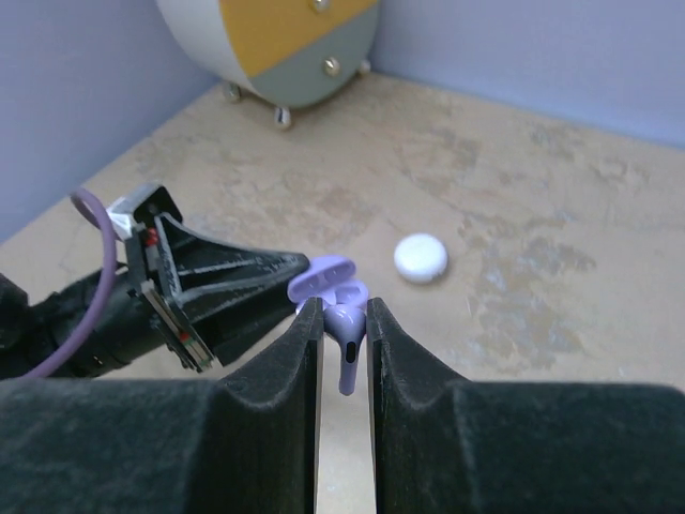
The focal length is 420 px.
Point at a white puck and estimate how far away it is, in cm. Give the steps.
Pixel: (420, 252)
Opposite edges: (398, 269), (444, 246)
Span in the image = √((444 - 398)² + (269 - 246)²) = 51 px
Actual span ≈ 4.8 cm
Distance = focal length × actual span / span in the image = 420 × 4.8 / 51 = 39.5 cm
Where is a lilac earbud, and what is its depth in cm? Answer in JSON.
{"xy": [344, 320], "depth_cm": 14.5}
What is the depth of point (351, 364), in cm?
15.2
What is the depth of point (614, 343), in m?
0.330
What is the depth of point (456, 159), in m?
0.484
